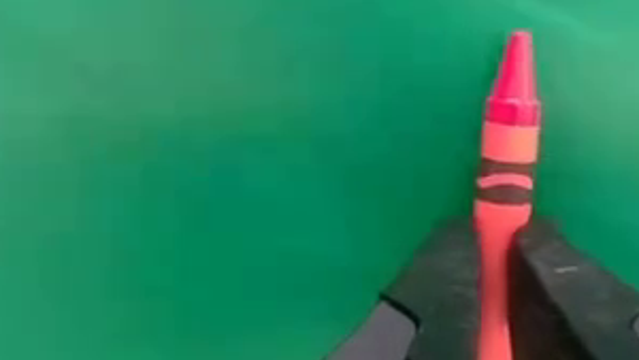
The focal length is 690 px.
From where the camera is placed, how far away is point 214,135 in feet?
0.401

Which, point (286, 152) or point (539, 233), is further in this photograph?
point (286, 152)

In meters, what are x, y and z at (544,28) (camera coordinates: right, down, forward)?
(0.037, -0.025, 0.110)

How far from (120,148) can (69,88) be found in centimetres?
1.3

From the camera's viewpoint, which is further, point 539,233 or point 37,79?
point 37,79

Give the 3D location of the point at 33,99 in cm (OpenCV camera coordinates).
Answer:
(-4.8, -1.4, 12.7)

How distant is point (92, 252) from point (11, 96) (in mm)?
30

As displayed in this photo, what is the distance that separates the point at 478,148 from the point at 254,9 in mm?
44

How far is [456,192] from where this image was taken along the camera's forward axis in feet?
0.379

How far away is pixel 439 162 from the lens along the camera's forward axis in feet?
0.379

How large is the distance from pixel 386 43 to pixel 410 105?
11 millimetres

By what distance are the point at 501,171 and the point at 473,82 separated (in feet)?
0.059

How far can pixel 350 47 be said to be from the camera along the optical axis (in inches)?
4.57

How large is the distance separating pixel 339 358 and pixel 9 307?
0.087 metres

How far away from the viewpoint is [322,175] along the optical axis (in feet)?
0.392

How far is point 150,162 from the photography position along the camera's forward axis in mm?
125

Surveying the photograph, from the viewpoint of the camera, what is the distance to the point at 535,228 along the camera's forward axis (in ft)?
0.314

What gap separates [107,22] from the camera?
12.3 cm

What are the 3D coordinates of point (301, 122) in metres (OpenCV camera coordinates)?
(-0.003, -0.010, 0.119)

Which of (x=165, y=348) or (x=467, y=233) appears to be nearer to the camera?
(x=467, y=233)

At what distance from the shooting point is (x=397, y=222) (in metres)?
0.118
